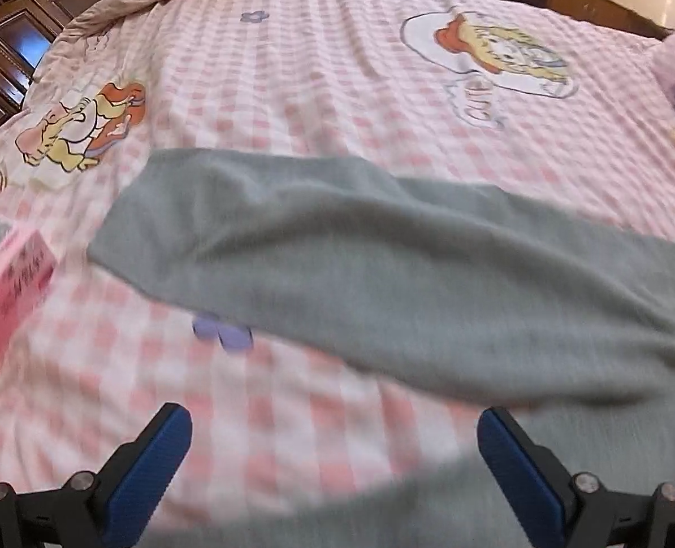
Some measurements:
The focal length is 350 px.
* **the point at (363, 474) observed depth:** 14.8 cm.
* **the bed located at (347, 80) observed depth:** 37.8 cm.
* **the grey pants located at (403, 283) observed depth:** 21.1 cm.
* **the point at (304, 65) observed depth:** 40.2 cm.
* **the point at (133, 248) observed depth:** 23.5 cm.
